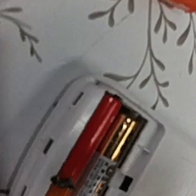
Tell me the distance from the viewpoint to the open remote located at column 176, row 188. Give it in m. Looks like 0.107 metres.
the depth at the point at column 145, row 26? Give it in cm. The camera is 10.5 centimetres from the point at column 145, row 26.
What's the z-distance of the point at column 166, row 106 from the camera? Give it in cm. 12.1 centimetres or so.
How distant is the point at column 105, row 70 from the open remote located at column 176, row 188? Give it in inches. Roughly 2.1 inches.
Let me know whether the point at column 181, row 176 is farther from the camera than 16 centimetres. no
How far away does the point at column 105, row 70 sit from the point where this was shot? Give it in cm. It's 10.0 centimetres away.
